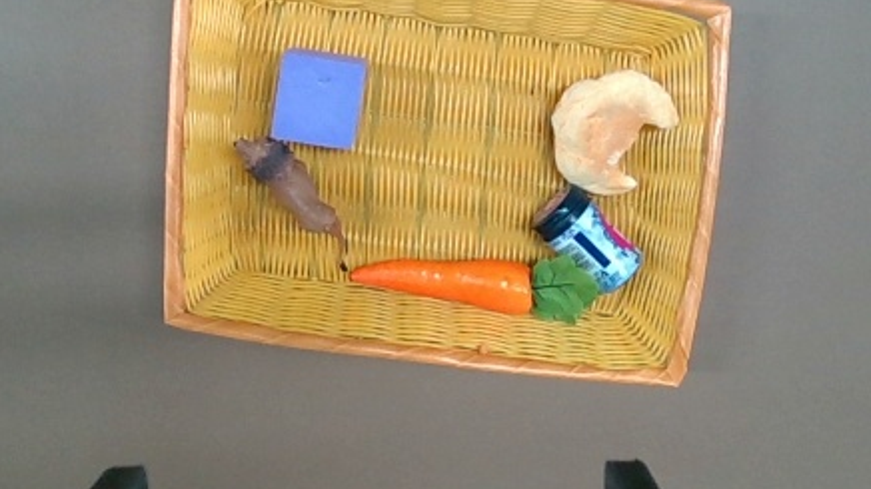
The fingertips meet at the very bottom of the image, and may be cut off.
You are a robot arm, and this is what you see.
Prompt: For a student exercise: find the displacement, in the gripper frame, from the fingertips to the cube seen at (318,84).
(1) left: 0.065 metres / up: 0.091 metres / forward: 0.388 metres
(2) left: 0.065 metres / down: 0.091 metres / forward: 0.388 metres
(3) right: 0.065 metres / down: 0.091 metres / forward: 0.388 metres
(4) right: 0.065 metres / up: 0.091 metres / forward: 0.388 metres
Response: 1

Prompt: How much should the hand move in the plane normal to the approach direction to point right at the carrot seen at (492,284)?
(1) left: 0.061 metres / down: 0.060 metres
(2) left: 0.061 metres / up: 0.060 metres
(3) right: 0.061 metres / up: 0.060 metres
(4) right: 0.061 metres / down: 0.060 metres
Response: 4

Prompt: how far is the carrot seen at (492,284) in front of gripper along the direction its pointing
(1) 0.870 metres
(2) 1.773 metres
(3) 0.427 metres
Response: 3

